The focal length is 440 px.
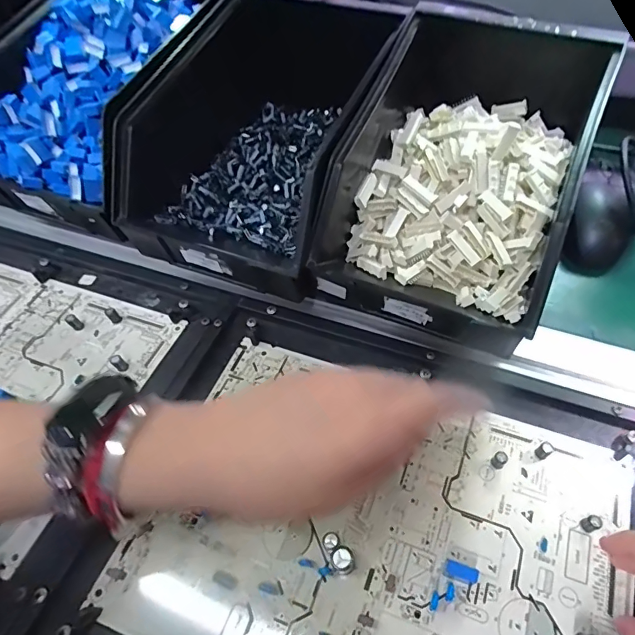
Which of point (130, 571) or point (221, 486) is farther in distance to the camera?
point (130, 571)

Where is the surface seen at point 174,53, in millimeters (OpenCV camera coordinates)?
(-106, -198, 360)

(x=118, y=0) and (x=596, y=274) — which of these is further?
(x=118, y=0)

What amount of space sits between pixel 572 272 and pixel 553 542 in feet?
0.70

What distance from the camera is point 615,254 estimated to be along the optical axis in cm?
34.2

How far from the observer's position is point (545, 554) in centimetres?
23.7

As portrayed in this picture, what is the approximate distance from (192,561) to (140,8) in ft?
1.44

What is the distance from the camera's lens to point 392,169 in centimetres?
34.0

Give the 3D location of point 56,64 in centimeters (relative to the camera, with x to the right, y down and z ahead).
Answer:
(-21.7, -21.1, 41.1)

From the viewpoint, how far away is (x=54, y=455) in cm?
17.0

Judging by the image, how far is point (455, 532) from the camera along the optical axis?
0.822 ft

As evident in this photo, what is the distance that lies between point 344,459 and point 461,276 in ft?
0.55

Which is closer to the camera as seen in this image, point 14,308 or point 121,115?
point 121,115

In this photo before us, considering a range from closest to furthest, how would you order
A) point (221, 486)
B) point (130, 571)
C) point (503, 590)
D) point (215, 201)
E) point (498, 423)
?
point (221, 486)
point (503, 590)
point (130, 571)
point (498, 423)
point (215, 201)

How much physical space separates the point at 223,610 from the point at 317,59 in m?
0.45

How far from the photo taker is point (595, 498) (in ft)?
0.82

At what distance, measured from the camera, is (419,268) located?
303 millimetres

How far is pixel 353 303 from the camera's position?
0.31m

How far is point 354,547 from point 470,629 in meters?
0.08

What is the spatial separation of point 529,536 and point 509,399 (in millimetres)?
92

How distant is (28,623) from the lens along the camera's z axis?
24.4cm

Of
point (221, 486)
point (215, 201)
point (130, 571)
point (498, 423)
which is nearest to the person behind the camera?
point (221, 486)

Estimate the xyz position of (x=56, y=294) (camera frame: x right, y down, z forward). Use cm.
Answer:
(-22.2, -1.8, 40.4)
